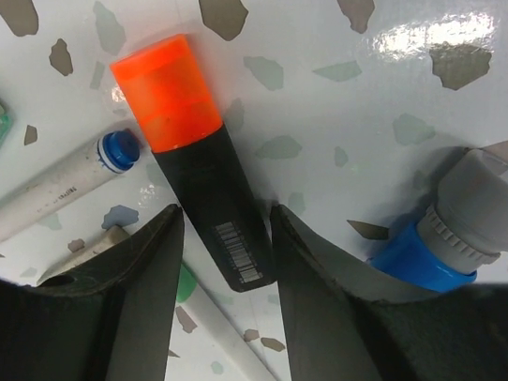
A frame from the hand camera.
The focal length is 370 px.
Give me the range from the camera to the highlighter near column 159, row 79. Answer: The depth is 0.113 metres.
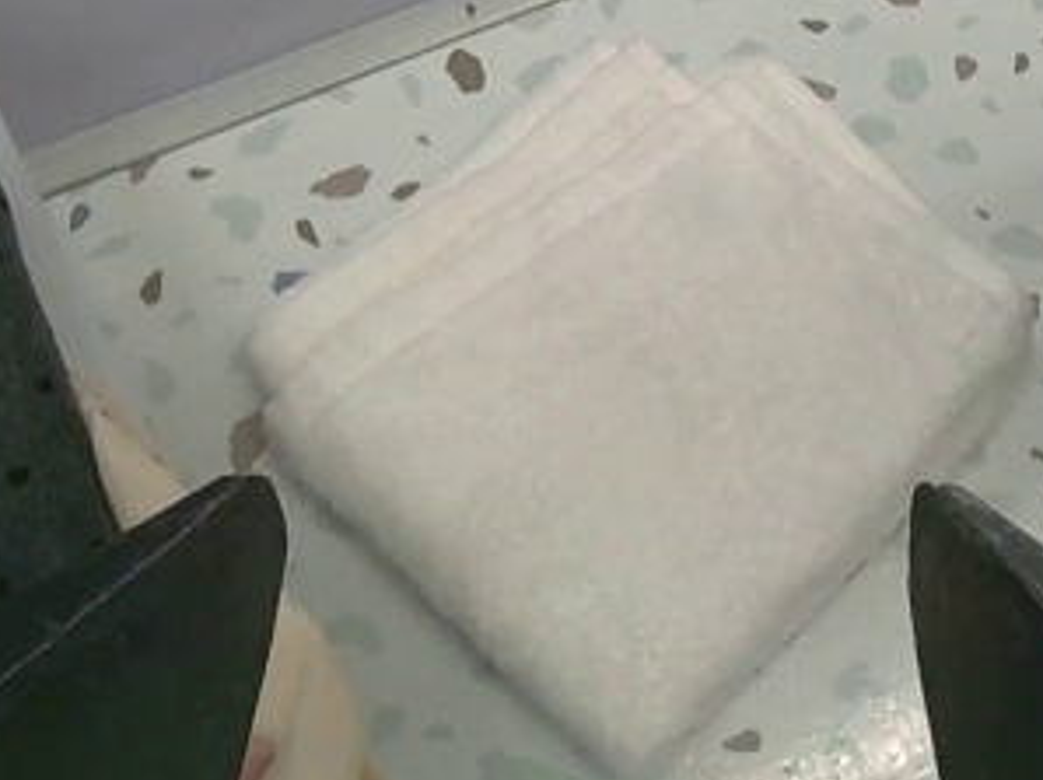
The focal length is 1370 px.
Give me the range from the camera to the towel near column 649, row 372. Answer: The depth is 0.406 metres.
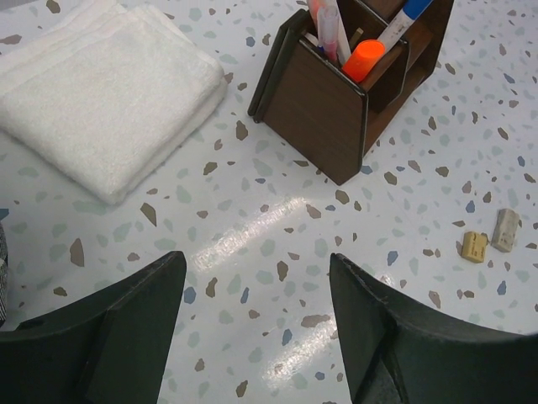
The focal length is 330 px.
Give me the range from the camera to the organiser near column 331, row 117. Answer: The depth is 0.301 metres.
